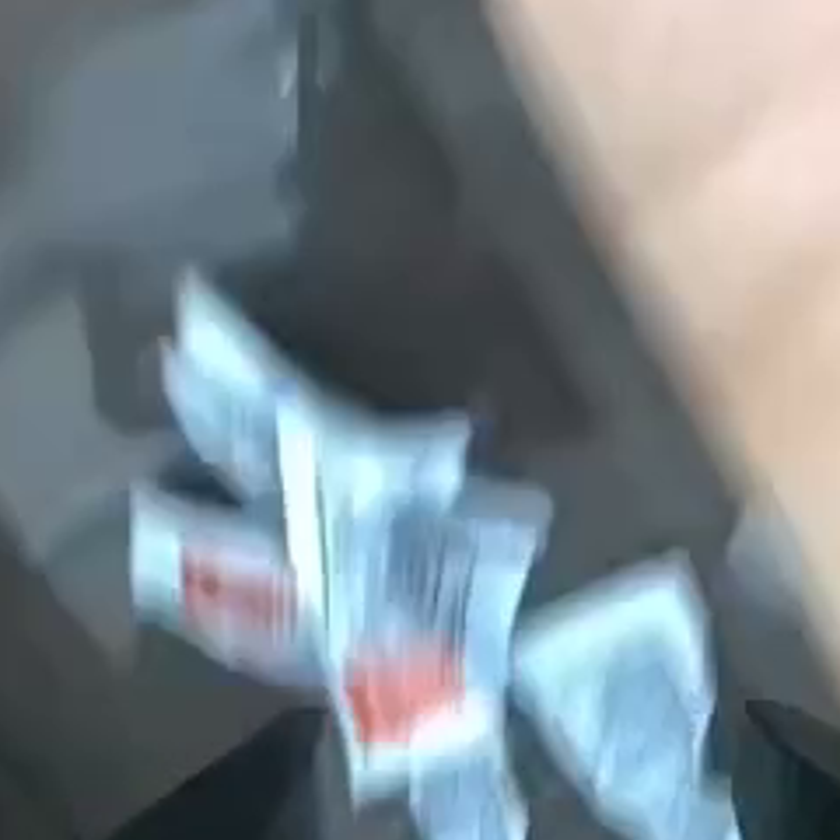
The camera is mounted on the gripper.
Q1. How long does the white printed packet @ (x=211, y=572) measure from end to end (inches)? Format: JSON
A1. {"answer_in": 1.3}

